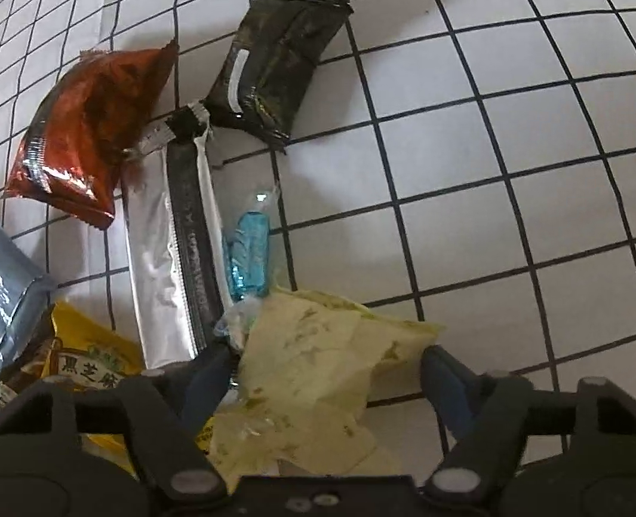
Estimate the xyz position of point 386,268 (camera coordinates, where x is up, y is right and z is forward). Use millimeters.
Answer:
(-4, 27, 173)

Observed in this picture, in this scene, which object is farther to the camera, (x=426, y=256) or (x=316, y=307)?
(x=426, y=256)

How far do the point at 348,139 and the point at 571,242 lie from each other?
103 millimetres

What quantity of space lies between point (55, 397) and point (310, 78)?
0.163m

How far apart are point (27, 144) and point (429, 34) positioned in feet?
0.652

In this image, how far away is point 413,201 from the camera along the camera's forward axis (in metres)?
0.174

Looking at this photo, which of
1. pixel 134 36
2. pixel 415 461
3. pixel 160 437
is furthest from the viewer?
pixel 134 36

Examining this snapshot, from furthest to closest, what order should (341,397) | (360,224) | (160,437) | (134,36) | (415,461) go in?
(134,36), (360,224), (415,461), (341,397), (160,437)

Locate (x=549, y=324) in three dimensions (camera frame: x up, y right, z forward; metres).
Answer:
(-0.026, 0.088, 0.153)

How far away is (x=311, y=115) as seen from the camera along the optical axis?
0.192m

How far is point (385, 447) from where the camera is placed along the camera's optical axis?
0.525 ft

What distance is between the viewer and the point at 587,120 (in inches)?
6.34

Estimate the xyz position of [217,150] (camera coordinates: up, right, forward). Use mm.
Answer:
(50, -47, 201)

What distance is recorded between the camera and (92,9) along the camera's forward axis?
0.250m

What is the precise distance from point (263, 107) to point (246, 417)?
0.393 feet

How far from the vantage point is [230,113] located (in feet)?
0.622

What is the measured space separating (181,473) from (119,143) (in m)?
0.167

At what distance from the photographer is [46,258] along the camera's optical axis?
0.217 meters

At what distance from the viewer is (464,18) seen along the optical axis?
183 mm

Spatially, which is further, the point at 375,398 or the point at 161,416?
the point at 375,398

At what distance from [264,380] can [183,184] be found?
0.292ft

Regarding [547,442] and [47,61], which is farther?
[47,61]

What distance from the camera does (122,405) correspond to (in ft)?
0.259
